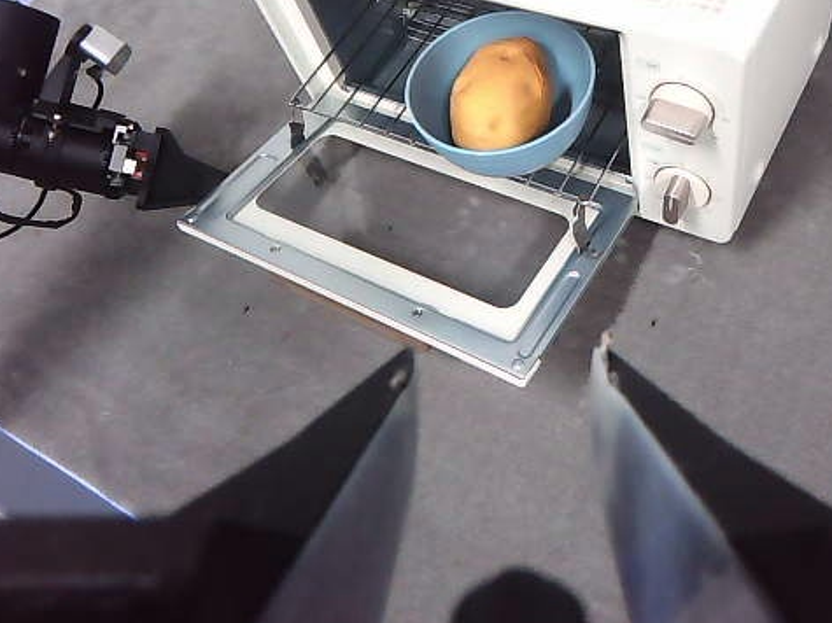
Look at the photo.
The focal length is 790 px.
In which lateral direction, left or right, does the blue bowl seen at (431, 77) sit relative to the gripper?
left
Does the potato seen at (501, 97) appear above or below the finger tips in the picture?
above
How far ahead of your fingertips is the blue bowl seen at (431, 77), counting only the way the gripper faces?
39.7 cm
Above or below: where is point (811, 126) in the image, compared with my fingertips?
above
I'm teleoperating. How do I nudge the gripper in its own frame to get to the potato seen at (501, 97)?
0.2 cm to the left; 3.3 cm down; 35.8 cm forward
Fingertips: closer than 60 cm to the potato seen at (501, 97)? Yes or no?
yes
